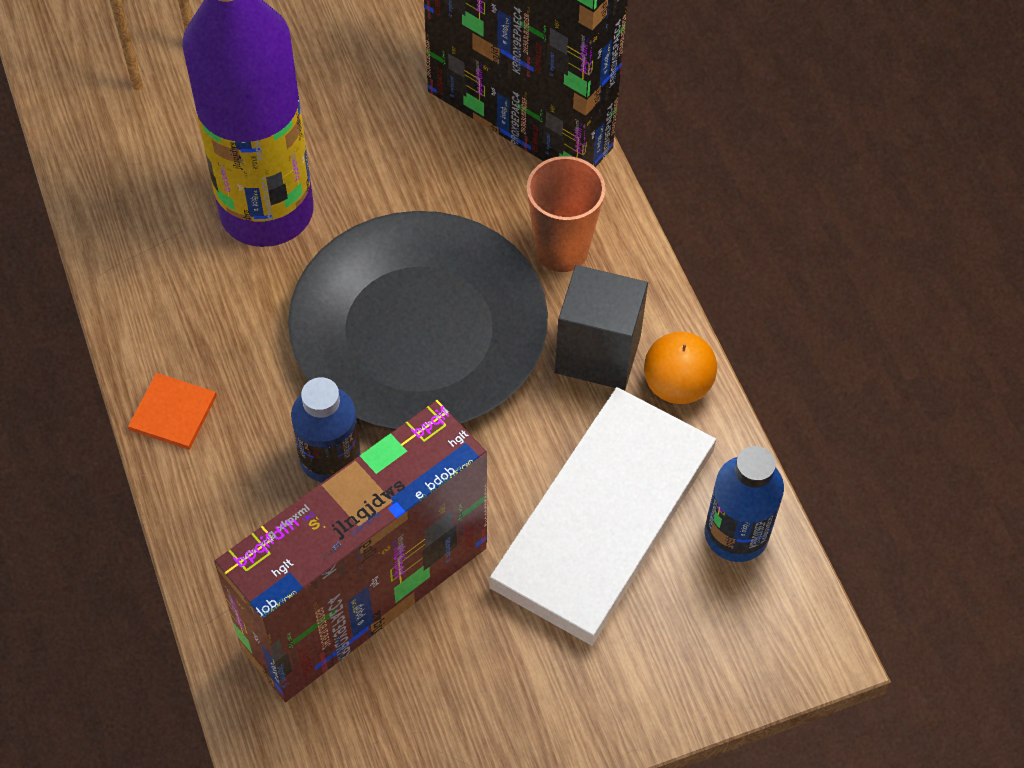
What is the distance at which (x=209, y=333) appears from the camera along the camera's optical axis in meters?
1.609

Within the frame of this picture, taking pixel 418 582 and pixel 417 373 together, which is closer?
pixel 418 582

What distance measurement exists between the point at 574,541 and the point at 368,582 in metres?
0.194

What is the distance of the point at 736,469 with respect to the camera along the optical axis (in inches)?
55.62

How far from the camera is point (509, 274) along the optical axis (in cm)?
162.6

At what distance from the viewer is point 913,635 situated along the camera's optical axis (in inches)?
91.50

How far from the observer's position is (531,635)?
1467mm

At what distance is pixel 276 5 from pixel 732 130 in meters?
1.090

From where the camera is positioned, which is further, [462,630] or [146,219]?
[146,219]

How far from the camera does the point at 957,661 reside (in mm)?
2307

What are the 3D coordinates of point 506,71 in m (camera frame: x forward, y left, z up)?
(1.637, 0.005, 0.283)

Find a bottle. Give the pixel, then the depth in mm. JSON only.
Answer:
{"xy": [744, 505], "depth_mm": 1424}

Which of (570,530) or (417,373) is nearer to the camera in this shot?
(570,530)

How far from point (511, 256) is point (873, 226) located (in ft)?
3.783

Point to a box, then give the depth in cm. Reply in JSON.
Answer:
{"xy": [602, 515], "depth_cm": 149.7}

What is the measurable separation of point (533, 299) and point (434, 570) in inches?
11.15

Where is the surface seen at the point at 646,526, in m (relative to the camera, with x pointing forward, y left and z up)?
(1.492, -0.111, -0.118)

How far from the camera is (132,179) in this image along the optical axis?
169.3cm

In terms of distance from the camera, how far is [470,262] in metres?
1.639
